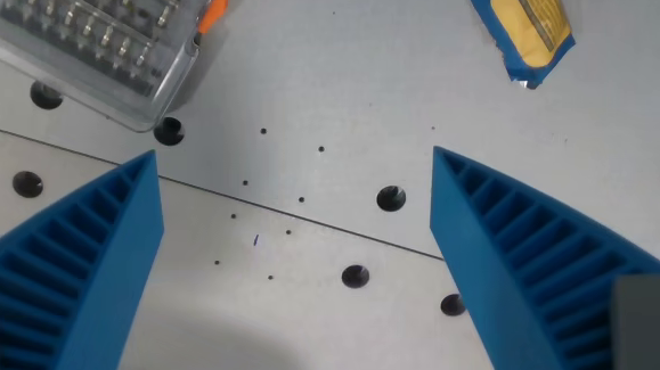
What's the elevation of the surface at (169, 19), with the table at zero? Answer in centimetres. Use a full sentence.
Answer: The surface at (169, 19) is 1.9 cm above the table.
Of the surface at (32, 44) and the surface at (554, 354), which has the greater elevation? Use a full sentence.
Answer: Of the surface at (32, 44) and the surface at (554, 354), the surface at (554, 354) is higher.
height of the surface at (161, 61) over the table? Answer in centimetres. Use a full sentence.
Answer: The surface at (161, 61) is 1.7 cm above the table.
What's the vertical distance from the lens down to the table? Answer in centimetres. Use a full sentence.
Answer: The lens's height over the table is 37.2 cm.
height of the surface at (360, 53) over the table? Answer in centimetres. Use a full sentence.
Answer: The surface at (360, 53) is 0.0 cm above the table.
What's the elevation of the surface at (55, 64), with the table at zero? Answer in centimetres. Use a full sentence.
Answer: Measured up from the table, the surface at (55, 64) is at 1.8 cm.
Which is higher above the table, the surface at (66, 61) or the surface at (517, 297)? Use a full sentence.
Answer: The one that's higher is the surface at (517, 297).
